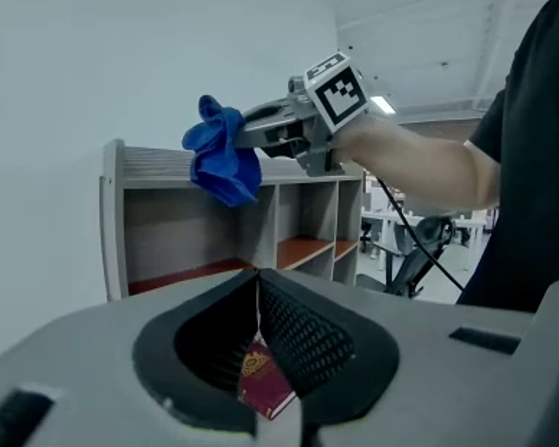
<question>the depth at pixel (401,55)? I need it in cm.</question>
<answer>224.7cm.</answer>
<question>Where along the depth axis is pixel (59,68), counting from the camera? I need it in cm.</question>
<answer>19.0cm.</answer>
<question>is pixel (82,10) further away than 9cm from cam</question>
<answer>Yes.</answer>
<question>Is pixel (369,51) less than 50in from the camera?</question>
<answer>No.</answer>
